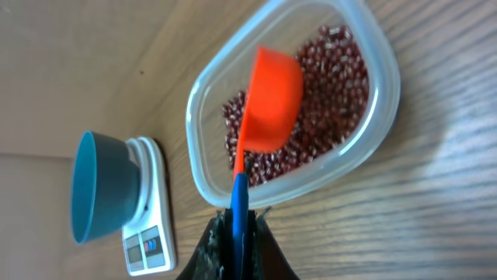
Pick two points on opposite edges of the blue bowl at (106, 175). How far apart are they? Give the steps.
True size ≈ 14.0 cm
Opposite edges: (101, 236), (110, 137)
Apparent size = √((110 - 101)² + (236 - 137)²) = 99 px
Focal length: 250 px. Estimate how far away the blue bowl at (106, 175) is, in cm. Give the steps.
Distance from the camera = focal length × true size / apparent size = 250 × 14.0 / 99 = 35.4 cm
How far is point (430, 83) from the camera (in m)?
0.158
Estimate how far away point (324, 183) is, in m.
0.134
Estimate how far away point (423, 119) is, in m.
0.158
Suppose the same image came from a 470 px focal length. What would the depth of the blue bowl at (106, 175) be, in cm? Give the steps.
Distance from the camera = focal length × true size / apparent size = 470 × 14.0 / 99 = 66.5 cm
